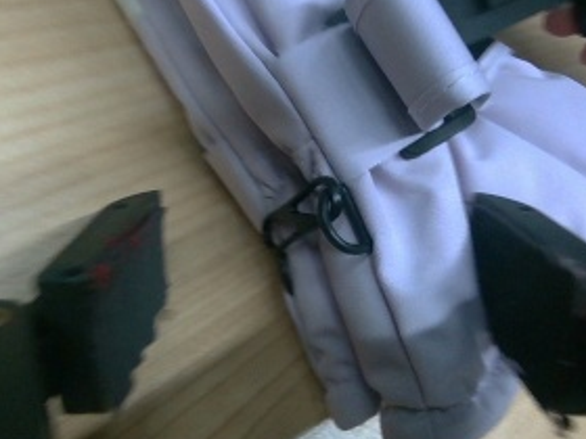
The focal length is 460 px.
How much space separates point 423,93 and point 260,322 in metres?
0.065

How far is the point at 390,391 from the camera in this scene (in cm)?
9.0

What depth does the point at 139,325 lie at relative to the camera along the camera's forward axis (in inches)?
3.01

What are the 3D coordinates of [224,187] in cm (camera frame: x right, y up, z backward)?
(-1.8, 0.8, -11.8)

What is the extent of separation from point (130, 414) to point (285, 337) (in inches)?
1.47

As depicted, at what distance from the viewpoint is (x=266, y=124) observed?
95 mm

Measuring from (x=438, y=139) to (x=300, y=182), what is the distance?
1.16 inches

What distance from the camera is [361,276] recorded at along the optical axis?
0.091m

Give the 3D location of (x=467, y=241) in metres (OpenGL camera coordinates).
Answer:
(0.036, -0.004, -0.095)

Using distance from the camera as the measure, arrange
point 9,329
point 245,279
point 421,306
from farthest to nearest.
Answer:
point 245,279 → point 421,306 → point 9,329

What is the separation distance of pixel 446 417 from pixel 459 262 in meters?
0.030

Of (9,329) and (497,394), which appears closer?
(9,329)

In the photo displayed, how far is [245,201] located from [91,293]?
47 millimetres

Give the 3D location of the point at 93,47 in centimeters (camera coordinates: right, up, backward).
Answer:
(-5.6, 4.8, -12.3)

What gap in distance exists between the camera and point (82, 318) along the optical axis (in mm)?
62

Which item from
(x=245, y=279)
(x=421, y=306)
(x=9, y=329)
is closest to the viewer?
(x=9, y=329)

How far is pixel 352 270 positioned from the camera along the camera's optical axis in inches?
3.60

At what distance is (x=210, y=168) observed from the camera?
11.7 centimetres

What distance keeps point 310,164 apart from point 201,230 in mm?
38

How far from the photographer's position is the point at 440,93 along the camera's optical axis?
0.262 feet

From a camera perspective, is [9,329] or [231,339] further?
[231,339]

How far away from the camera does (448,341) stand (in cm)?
8.9

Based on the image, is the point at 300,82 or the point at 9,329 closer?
the point at 9,329
